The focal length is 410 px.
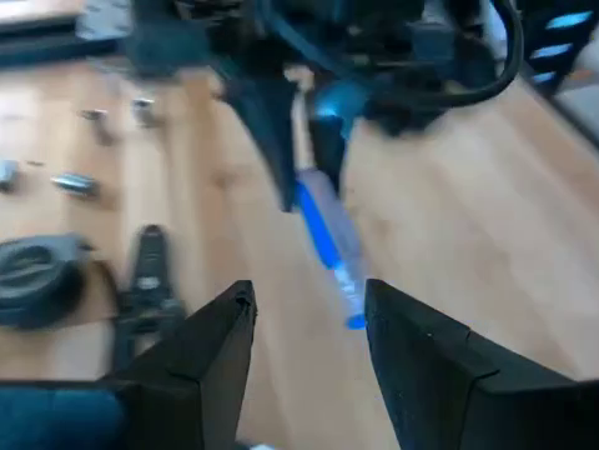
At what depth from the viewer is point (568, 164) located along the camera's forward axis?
357 millimetres

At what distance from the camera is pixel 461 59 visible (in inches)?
15.81

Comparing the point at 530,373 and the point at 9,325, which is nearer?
the point at 530,373

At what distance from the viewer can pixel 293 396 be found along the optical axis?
0.755 ft

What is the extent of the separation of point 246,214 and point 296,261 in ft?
0.186

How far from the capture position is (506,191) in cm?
33.4

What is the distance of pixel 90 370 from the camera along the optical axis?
9.16 inches

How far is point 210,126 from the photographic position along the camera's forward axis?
37.0 cm

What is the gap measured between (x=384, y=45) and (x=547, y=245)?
193 mm

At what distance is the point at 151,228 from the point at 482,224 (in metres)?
0.246

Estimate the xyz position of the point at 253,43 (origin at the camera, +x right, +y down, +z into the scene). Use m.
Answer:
(-0.023, -0.090, 0.199)

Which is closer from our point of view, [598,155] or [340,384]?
[340,384]

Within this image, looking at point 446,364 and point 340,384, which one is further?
point 340,384

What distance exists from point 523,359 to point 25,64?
52.6cm

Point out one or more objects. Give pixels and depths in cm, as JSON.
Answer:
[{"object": "tape measure", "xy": [26, 275], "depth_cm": 23.4}]

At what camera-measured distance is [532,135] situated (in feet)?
1.242

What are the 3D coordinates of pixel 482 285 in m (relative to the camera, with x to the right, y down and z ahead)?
(0.123, 0.041, 0.280)

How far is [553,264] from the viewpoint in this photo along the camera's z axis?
0.293 meters
